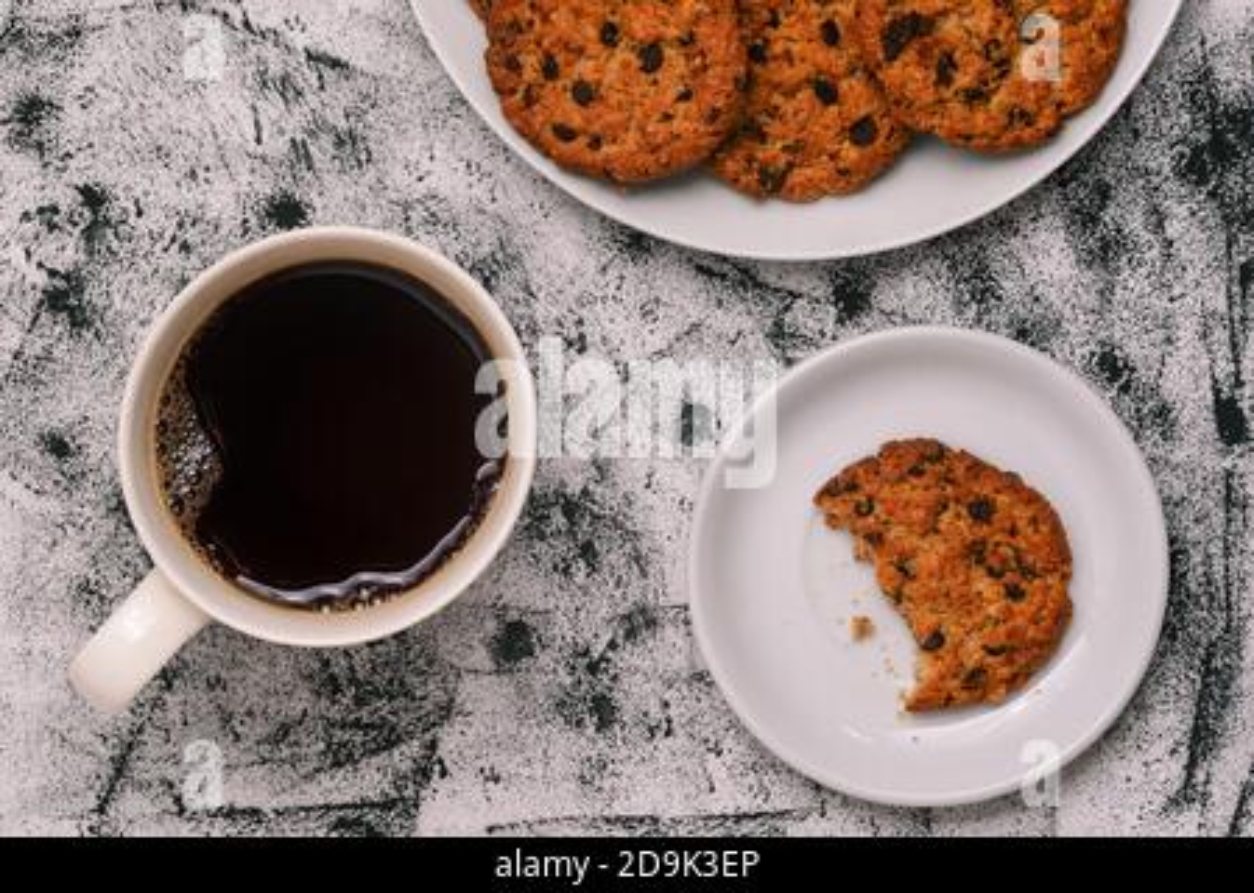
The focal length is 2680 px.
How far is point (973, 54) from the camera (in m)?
0.634
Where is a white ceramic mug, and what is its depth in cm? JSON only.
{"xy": [188, 570], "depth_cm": 59.9}
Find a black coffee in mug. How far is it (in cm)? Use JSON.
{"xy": [328, 436], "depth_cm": 63.3}
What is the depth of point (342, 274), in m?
0.620
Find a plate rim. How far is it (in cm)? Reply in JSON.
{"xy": [702, 601], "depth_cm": 66.0}
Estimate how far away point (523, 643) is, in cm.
67.6
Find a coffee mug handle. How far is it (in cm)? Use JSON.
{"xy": [135, 643], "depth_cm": 58.4}
